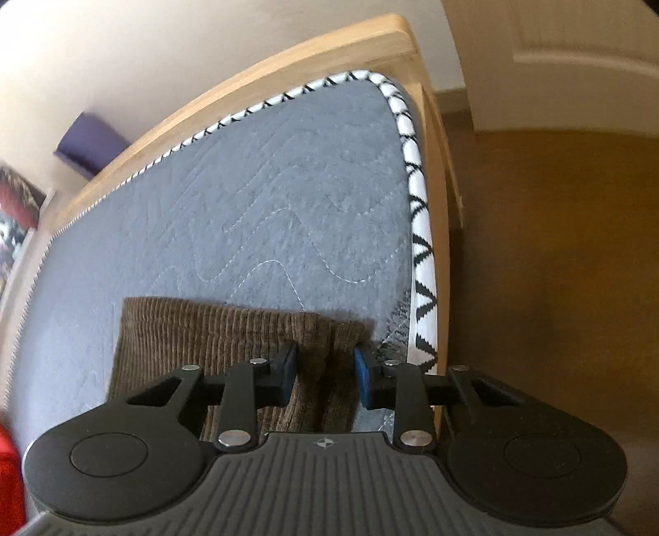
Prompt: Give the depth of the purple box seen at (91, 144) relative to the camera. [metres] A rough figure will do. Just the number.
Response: 0.81

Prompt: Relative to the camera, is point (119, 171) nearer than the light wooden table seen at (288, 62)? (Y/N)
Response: N.

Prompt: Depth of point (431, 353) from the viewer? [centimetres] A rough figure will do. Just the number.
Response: 15

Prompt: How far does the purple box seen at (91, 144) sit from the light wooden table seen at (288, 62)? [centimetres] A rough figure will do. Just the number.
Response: 102

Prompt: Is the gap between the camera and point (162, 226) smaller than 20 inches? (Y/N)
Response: Y.

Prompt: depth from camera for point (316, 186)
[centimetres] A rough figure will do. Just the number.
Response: 25

